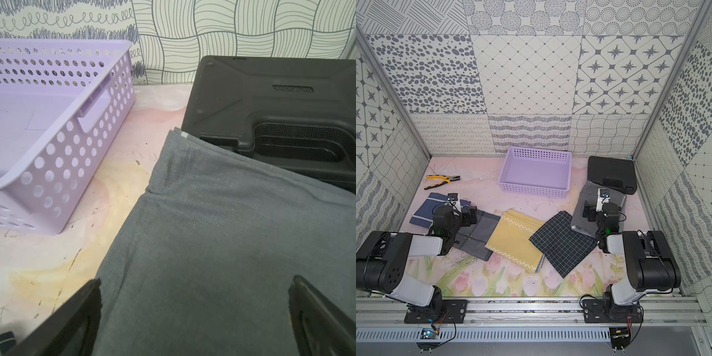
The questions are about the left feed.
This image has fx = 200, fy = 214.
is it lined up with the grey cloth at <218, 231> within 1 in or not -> no
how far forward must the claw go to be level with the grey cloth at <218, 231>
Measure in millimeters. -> 86
